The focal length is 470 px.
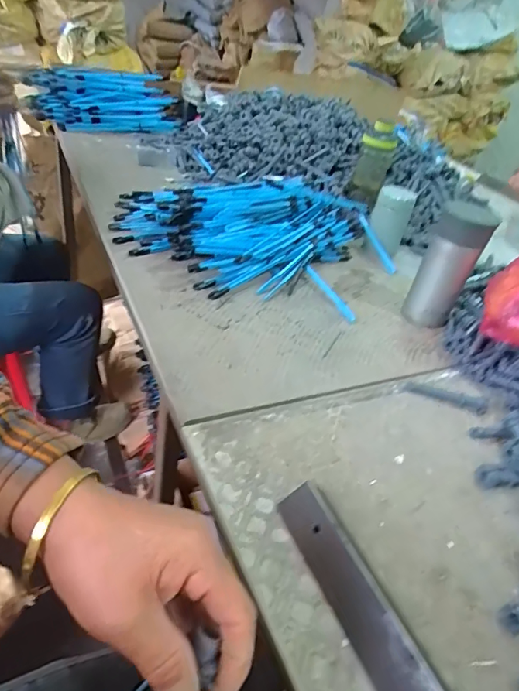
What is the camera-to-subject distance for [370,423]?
509 mm

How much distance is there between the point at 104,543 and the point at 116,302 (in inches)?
57.07

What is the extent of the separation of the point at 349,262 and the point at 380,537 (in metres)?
0.52

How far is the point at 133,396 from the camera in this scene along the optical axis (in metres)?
1.29

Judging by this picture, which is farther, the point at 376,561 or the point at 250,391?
the point at 250,391

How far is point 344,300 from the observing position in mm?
700

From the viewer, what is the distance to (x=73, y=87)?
1.12m

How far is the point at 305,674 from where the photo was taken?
1.012ft

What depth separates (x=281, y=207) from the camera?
77.3cm

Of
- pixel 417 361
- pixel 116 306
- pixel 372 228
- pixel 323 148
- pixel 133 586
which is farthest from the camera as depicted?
pixel 116 306

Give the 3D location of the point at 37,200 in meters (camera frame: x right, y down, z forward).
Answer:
(-0.679, -0.447, 1.419)

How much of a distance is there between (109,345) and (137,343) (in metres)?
0.15

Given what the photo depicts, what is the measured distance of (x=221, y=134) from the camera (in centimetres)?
108.8

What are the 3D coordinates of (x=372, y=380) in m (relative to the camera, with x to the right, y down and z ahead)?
(0.137, 0.041, 0.565)

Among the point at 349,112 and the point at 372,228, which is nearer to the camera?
the point at 372,228

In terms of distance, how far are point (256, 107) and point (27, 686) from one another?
117.7 centimetres

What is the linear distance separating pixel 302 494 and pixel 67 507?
215 millimetres

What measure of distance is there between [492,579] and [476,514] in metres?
0.06

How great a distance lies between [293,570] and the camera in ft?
1.19

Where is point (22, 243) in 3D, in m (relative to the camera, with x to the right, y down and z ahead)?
(-0.524, -0.227, 1.031)

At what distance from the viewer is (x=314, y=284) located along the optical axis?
2.337ft

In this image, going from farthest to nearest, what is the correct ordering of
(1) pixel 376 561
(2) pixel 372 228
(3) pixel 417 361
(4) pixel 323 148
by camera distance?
1. (4) pixel 323 148
2. (2) pixel 372 228
3. (3) pixel 417 361
4. (1) pixel 376 561

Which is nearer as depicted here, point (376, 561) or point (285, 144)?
point (376, 561)
